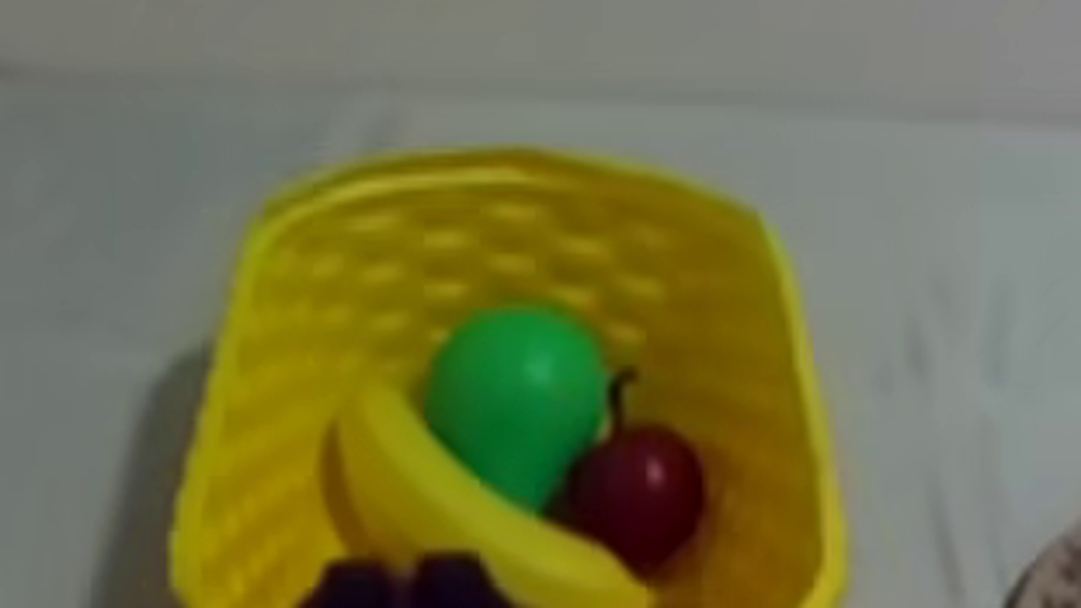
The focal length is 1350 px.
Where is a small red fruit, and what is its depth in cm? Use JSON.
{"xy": [634, 495], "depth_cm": 45.2}
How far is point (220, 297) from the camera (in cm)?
60.6
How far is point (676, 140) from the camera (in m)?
0.687
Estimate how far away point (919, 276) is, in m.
0.595
